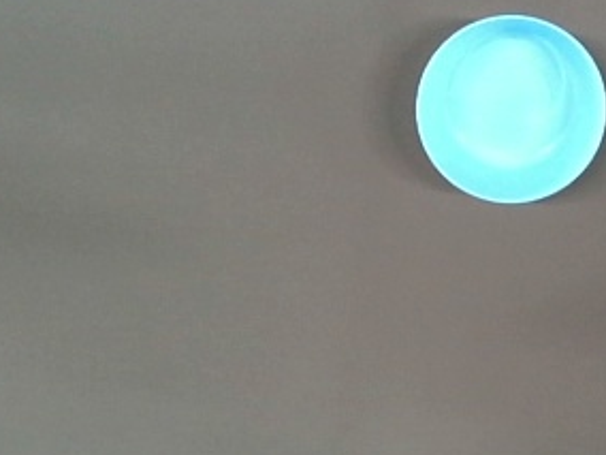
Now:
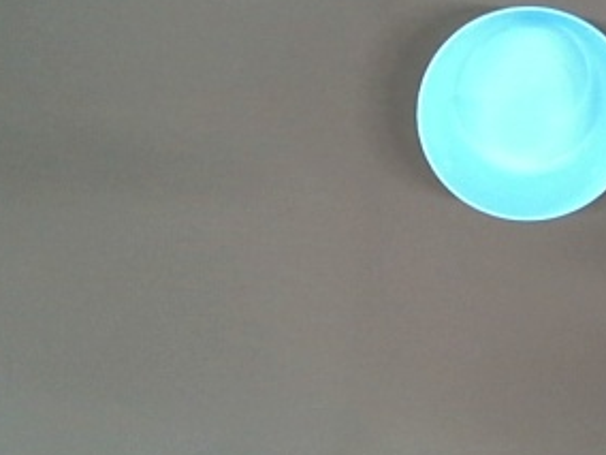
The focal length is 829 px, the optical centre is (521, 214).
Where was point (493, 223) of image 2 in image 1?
[483, 206]
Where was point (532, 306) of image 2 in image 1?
[513, 290]
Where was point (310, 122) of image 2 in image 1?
[319, 120]
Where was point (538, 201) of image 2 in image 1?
[522, 187]
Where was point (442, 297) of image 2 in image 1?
[433, 282]
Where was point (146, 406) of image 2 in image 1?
[153, 389]
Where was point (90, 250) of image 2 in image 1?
[112, 238]
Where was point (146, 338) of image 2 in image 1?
[158, 322]
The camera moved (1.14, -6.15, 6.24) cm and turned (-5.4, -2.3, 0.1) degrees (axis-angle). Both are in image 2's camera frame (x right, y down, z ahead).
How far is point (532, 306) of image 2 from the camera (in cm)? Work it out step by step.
Same point in image 1: (513, 290)
Lens distortion: small
With the camera's turn undone = (513, 290) rotated by (5.4, 2.3, -0.1) degrees = (546, 212)
Disparity in y = 212 − 306 = -94 px
Pixels from centre = 212 − 214 = -2 px
Depth = (focal length × move down − pixels from centre × move ahead) ÷ disparity = (829 × (-6.15) − (-2) × 6.24) ÷ (-94) = (-5098.35 − (-12.48)) ÷ (-94) = -5085.87 ÷ (-94) = 54.1 cm
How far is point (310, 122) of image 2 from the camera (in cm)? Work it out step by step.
Same point in image 1: (319, 120)
Lens distortion: small
With the camera's turn undone = (319, 120) rotated by (5.4, 2.3, -0.1) degrees = (351, 41)
Disparity in y = 41 − 122 = -81 px
Pixels from centre = 41 − 214 = -173 px
Depth = (focal length × move down − pixels from centre × move ahead) ÷ disparity = (829 × (-6.15) − (-173) × 6.24) ÷ (-81) = (-5098.35 − (-1079.52)) ÷ (-81) = -4018.83 ÷ (-81) = 49.6 cm
